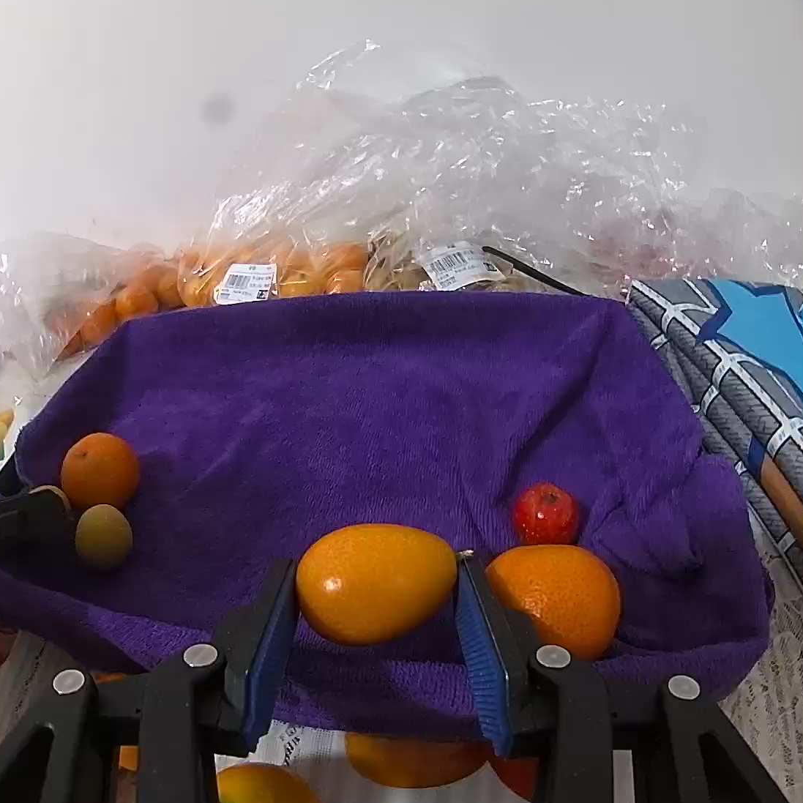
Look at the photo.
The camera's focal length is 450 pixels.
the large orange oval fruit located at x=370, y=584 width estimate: 3.9 cm
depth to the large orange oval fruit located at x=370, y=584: 10.2 cm
